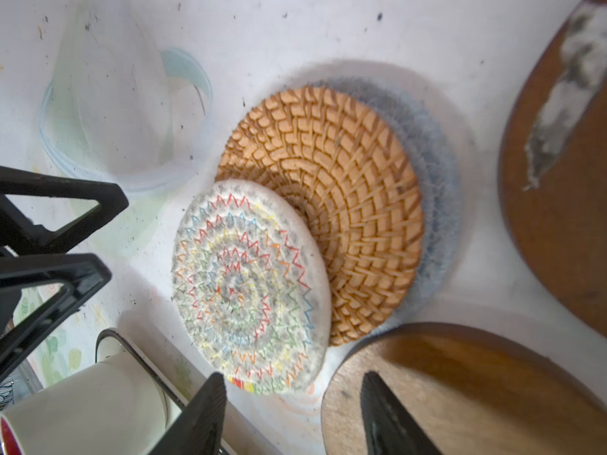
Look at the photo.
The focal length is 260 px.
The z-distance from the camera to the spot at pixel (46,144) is 11 inches.
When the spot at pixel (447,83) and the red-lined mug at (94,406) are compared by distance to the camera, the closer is the spot at pixel (447,83).
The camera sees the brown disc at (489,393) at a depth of 3 inches.
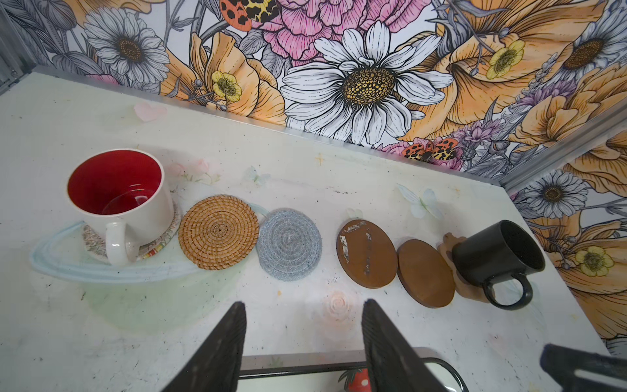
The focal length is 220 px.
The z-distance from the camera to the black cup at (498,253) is 14 inches.
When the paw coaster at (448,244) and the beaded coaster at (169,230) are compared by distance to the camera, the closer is the beaded coaster.
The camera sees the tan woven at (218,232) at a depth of 13 inches.
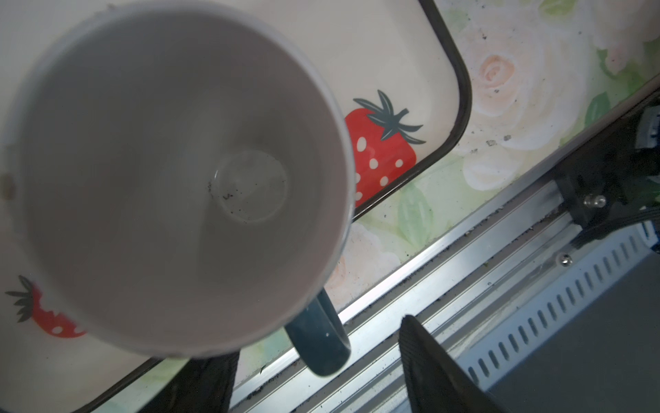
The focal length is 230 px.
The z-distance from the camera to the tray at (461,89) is 7 inches.
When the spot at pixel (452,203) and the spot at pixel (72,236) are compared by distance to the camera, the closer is the spot at pixel (72,236).
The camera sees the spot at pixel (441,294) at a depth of 7 inches.
